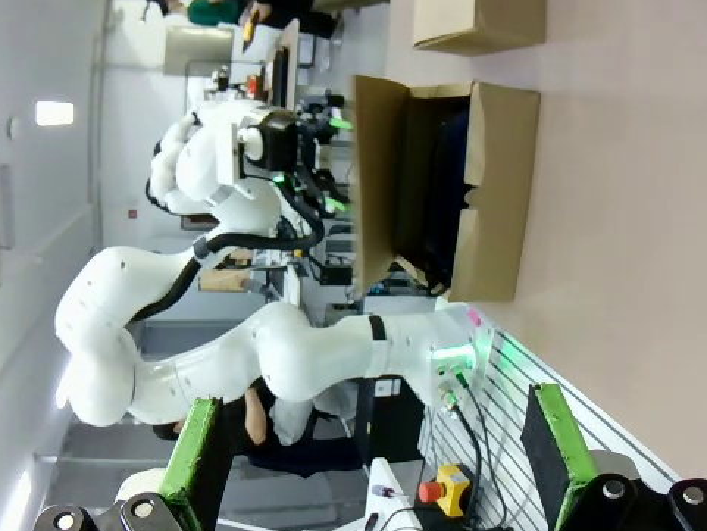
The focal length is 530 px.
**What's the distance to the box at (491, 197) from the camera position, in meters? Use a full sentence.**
Seen from the camera, the box at (491, 197) lies at a depth of 0.556 m.

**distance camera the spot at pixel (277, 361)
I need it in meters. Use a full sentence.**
The depth of the spot at pixel (277, 361) is 0.835 m.

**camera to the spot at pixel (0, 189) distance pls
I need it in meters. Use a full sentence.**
From where the picture was taken, the spot at pixel (0, 189) is about 2.787 m away.

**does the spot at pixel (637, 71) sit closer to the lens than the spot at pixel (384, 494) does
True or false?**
True

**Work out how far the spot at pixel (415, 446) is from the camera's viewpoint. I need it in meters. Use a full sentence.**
The scene depth at the spot at pixel (415, 446) is 2.409 m.

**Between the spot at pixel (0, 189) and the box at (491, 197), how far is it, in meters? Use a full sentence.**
A string stretched from the box at (491, 197) to the spot at pixel (0, 189) would measure 3.234 m.

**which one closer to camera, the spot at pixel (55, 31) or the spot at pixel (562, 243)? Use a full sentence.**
Measured from the camera, the closer of the spot at pixel (55, 31) and the spot at pixel (562, 243) is the spot at pixel (562, 243).

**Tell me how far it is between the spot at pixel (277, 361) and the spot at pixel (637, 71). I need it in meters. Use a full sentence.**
The 3D distance between the spot at pixel (277, 361) and the spot at pixel (637, 71) comes to 0.651 m.

